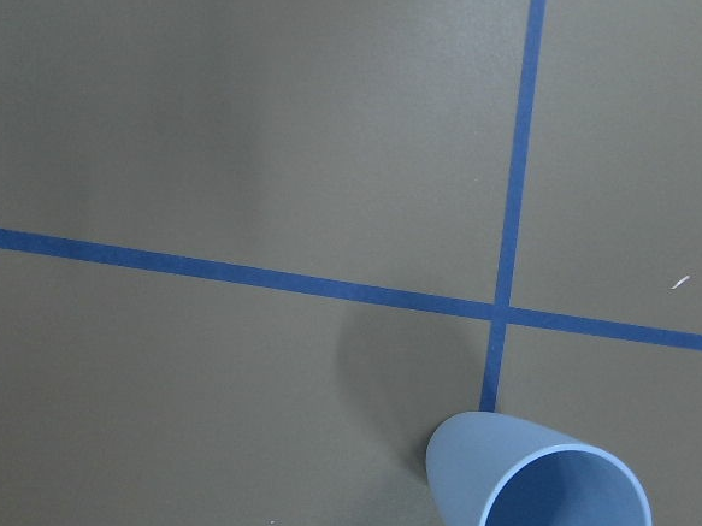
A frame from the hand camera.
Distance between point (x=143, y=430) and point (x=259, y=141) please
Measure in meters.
0.17 m.
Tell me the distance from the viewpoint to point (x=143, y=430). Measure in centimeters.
30 cm.
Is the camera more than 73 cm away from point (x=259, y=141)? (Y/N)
N.
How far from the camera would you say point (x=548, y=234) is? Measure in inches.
13 in.
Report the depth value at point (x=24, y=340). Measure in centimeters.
29 cm.
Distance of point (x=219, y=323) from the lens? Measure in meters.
0.31 m.
